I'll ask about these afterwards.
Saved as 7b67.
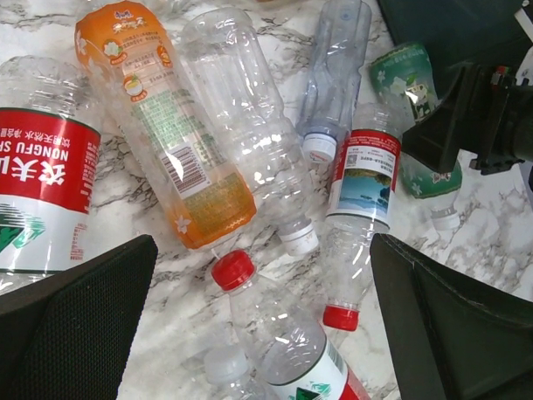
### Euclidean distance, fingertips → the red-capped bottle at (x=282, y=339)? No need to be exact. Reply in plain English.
I estimate 18 cm.

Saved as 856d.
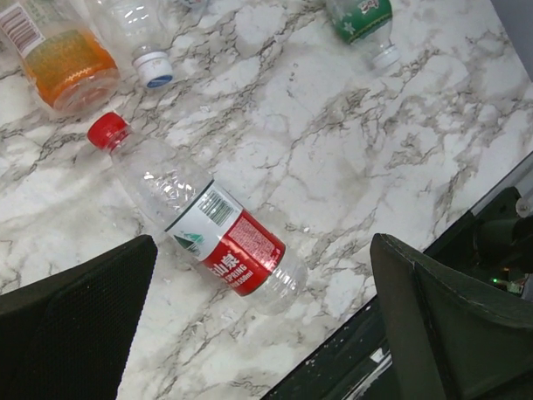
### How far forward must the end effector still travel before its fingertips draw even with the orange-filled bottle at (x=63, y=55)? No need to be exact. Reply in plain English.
Approximately 18 cm.

